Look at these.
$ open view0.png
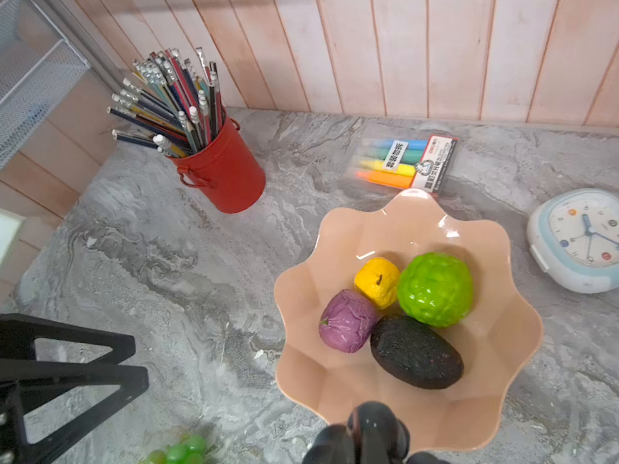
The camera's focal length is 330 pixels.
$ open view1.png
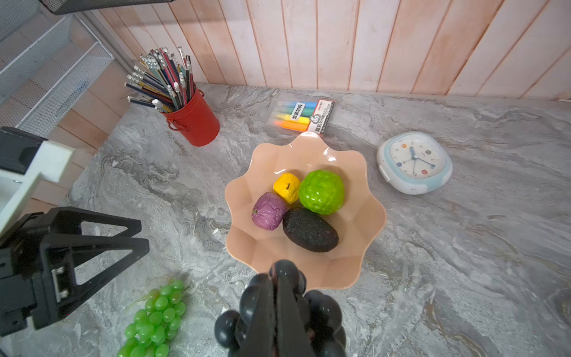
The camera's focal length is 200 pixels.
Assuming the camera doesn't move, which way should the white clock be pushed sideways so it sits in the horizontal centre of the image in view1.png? left
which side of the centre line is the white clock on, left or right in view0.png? right
